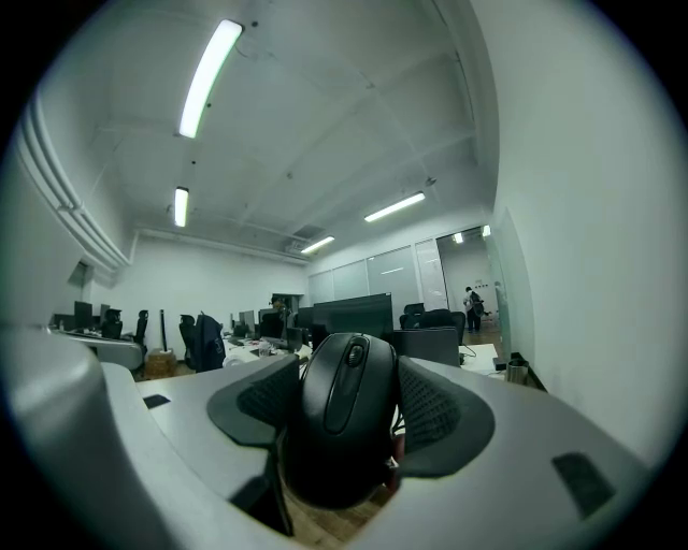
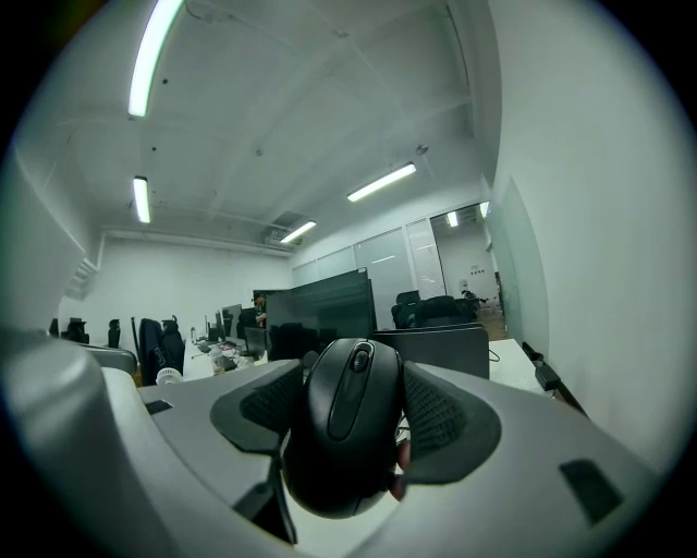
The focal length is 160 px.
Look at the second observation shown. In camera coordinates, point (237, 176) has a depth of 270 centimeters.
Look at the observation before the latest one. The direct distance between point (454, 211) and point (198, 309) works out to 704 centimeters.
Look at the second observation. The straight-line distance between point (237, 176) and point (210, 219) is 184 centimeters.
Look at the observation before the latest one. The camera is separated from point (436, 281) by 329 centimeters.
